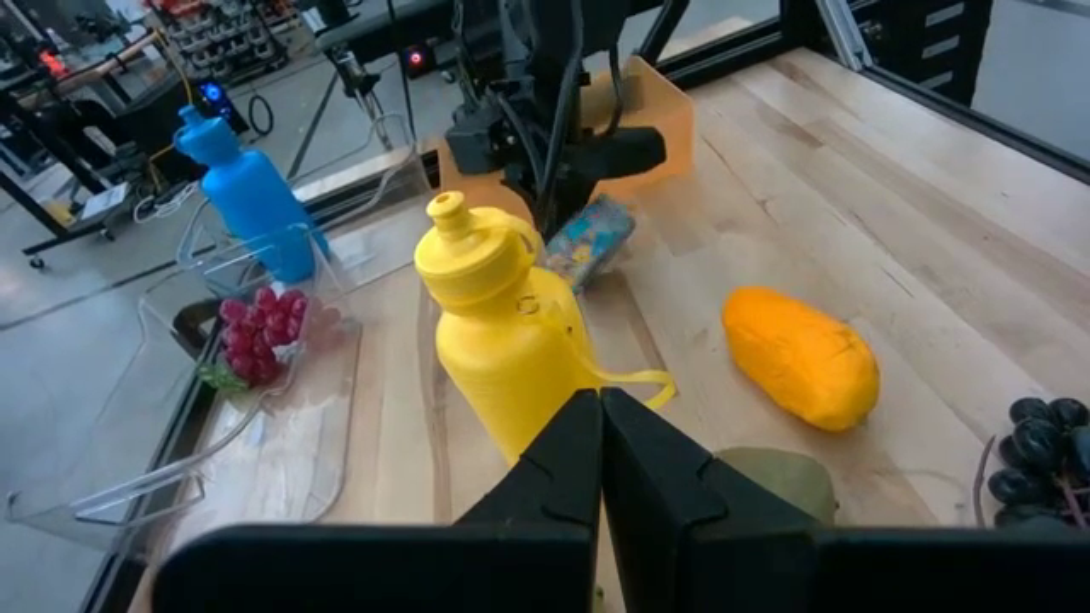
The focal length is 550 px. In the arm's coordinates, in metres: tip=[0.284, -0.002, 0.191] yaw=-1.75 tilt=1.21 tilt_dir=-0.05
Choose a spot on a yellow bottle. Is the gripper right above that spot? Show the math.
Yellow bottle: pixel (513, 341)
Spot straight below the gripper: below the picture
Error right in the picture ≈ -0.053 m
Error up in the picture ≈ 0.105 m
Picture right, in the arm's axes = (cos(yaw), sin(yaw)) = (cos(-1.75), sin(-1.75)) = (-0.178, -0.984)
Picture up, in the arm's axes = (-sin(yaw), cos(yaw)) = (0.984, -0.178)
Move = error right * picture right + error up * picture up = -0.053 * (-0.178, -0.984) + 0.105 * (0.984, -0.178) = (0.113, 0.033) m
New position = tip + move = (0.284, -0.002) + (0.113, 0.033) = (0.397, 0.031) m
Distance to move = sqrt(0.113^2 + 0.033^2) = 0.118 m
Lined up (within 0.02 m)? 0.118 >= 0.02, so no
